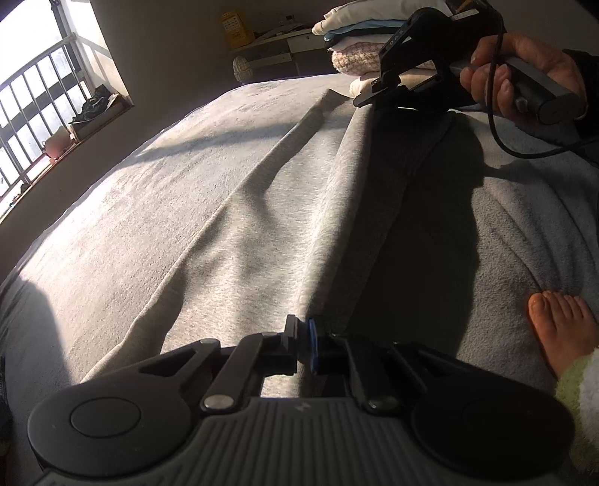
Operator: Need depth of the grey fleece blanket seen at column 516, row 232 from the camera. Use mm. Number only.
Robot: 213
Operator: Is the grey garment seen at column 261, row 209 at less than 180 mm from the camera? Return a boolean.
Robot: false
Operator: Please determine how far apart the grey garment seen at column 261, row 209 and the spot at column 242, row 426 are. Use mm. Number only.
Robot: 267
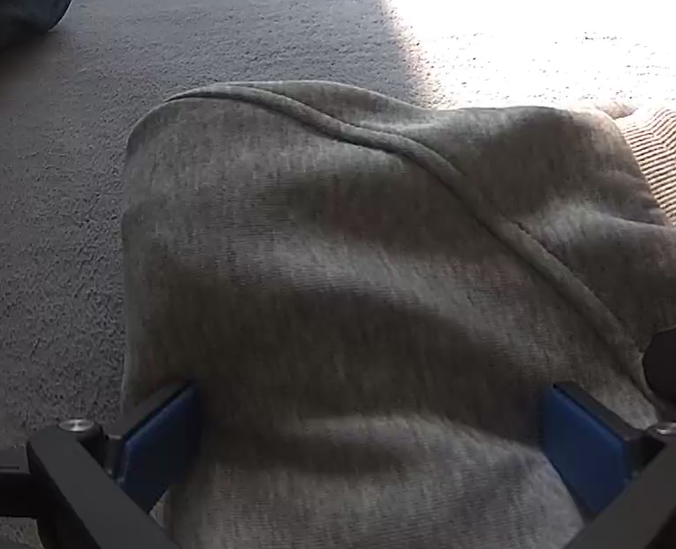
Operator: Need depth of the grey fleece sweatshirt seen at column 367, row 254 from the camera. Use mm. Number only.
Robot: 166
Operator: Is the grey carpet-textured bed cover seen at column 11, row 210 at less than 100 mm from the camera? Return a boolean.
Robot: false
Operator: Please determine how far apart the spot at column 186, row 461 and the grey fleece sweatshirt seen at column 367, row 254 are. Use mm. Number only.
Robot: 67
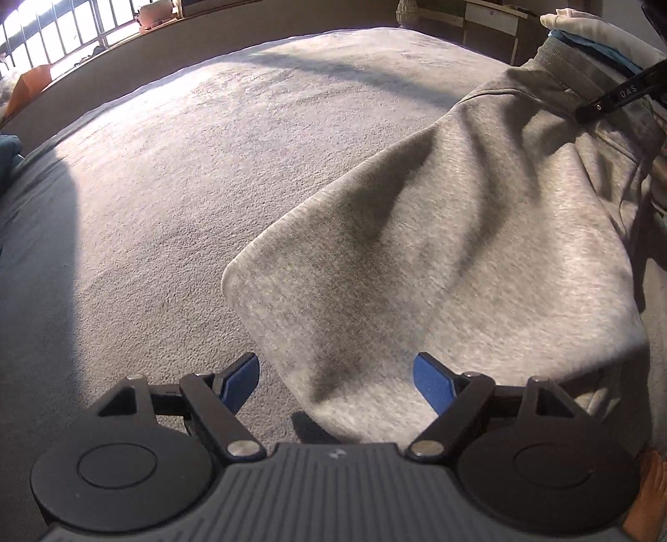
Operator: Need depth of the spot at column 107, row 131 from the camera. Use mm. Number only.
Robot: 426
Operator: Is the grey bed seen at column 208, row 146 at less than 200 mm from the camera? Return a boolean.
Robot: false
Operator: Please determine how far apart the grey bed seen at column 208, row 146 and the grey sweatshirt seen at column 438, row 249 are. Use mm. Number only.
Robot: 295
